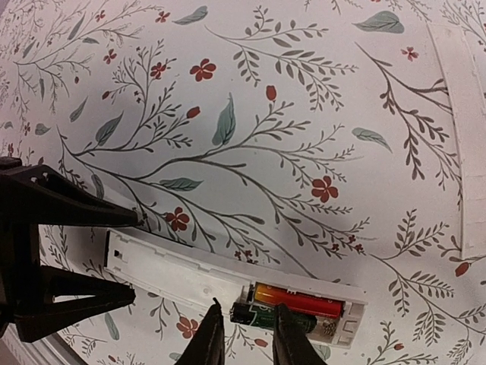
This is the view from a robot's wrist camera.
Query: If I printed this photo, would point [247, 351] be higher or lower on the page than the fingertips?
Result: In the photo, point [247, 351] appears lower than the fingertips.
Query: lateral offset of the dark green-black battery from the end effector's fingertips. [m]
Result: That's 0.002 metres to the right.
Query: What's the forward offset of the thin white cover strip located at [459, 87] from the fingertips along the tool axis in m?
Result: Approximately 0.064 metres.
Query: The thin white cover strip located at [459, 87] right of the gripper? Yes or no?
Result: Yes.
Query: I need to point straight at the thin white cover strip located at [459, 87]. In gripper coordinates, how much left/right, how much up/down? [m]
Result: Move the gripper 0.131 metres to the right and 0.090 metres up.
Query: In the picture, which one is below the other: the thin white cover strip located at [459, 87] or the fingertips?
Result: In the picture, the fingertips are below the thin white cover strip located at [459, 87].
